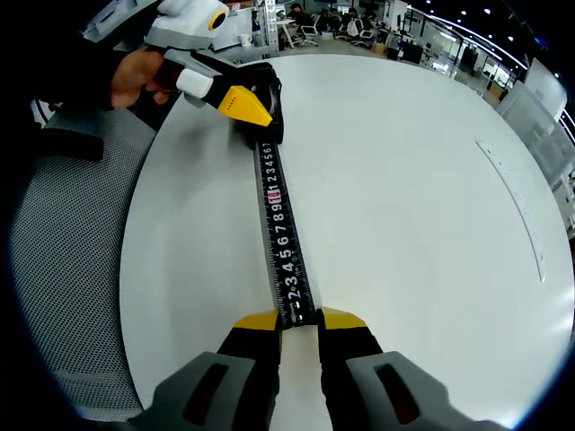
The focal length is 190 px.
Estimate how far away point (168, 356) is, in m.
0.106
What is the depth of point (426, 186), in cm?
17.1
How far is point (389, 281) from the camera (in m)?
0.132
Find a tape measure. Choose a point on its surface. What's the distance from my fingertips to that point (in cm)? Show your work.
Where the fingertips would meet: at (300, 308), depth: about 12.5 cm
Tape measure: at (288, 276), depth: about 12.5 cm
Forward = object depth - fingertip depth = 12.5 - 12.5 = 0.0 cm
Right of the fingertips: about -0.8 cm
Down from the fingertips: about -2.5 cm
Distance = sqrt(forward^2 + right^2 + down^2) = sqrt(0.0^2 + (-0.8)^2 + (-2.5)^2) = 2.6 cm
